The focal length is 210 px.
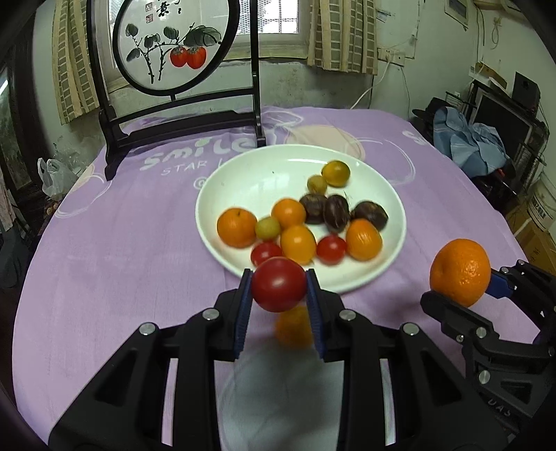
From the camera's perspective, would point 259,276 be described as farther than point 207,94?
No

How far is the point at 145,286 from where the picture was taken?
0.195m

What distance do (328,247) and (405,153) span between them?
32.1 cm

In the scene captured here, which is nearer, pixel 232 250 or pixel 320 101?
pixel 232 250

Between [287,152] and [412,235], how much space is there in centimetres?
22.9

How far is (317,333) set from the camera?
7.9 cm

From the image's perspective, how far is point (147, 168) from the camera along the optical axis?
352 millimetres

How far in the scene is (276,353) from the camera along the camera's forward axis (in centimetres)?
15.9

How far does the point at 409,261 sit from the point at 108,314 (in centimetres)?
35.6

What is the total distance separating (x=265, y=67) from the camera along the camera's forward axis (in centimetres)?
81.5

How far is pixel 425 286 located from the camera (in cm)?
19.5

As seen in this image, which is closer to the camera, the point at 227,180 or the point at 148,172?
the point at 227,180

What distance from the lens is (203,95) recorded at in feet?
1.152

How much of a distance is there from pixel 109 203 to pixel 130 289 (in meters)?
0.190

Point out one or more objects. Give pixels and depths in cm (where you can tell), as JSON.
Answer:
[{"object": "round painted screen", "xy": [174, 45]}, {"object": "white plate", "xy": [243, 173], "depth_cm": 31.3}, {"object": "red tomato", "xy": [279, 284], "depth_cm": 10.1}]

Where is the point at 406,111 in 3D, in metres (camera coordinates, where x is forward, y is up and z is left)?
(1.018, 0.673, -0.794)

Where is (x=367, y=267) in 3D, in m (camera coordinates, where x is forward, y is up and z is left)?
(0.202, -0.048, -0.091)

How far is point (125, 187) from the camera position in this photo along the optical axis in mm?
313
